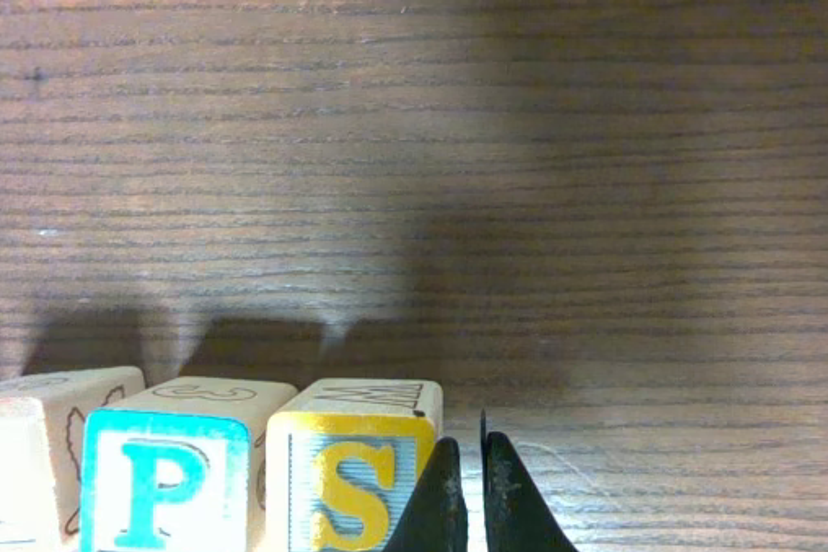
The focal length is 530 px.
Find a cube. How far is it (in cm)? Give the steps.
Pixel: (175, 440)
Opposite edges: (83, 471), (262, 484)
Span in the image = sqrt((262 - 83)**2 + (484 - 471)**2) = 179 px
True span ~ 3.1 cm
Depth = focal length * true span / span in the image = 530 * 3.1 / 179 = 9.2 cm
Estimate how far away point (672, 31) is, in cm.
11.8
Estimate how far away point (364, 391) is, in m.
0.109
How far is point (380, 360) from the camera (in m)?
0.121
